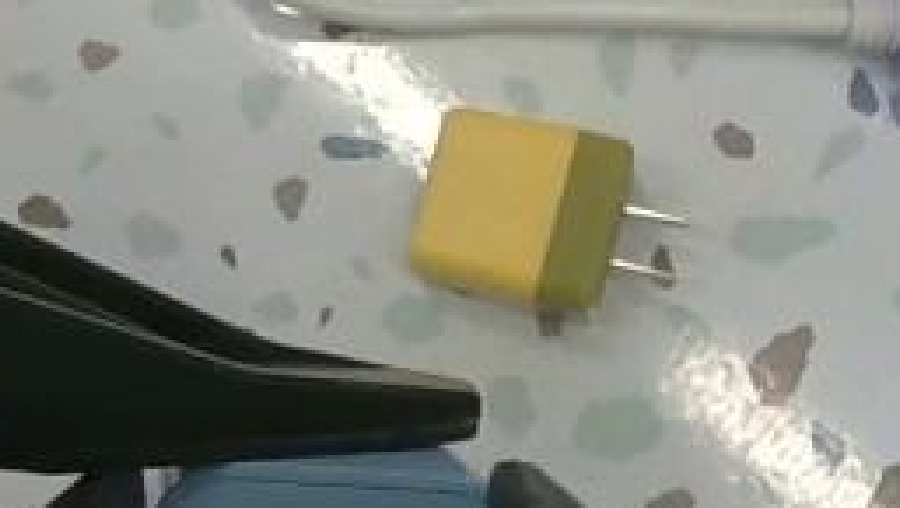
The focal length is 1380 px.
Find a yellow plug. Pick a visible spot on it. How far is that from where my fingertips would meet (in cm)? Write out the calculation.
Where the fingertips would meet: at (312, 495), depth ≈ 14.9 cm
Yellow plug: at (520, 218), depth ≈ 31.2 cm
Ahead = object depth − fingertip depth = 31.2 − 14.9 = 16.3 cm
Right of the fingertips ≈ 4.5 cm
Down from the fingertips ≈ -4.3 cm
Total distance = √(ahead² + right² + down²) = √(16.3² + 4.5² + (-4.3)²) = 17.4 cm
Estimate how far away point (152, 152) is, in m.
0.359
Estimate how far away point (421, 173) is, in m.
0.345
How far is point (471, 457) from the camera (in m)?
0.334
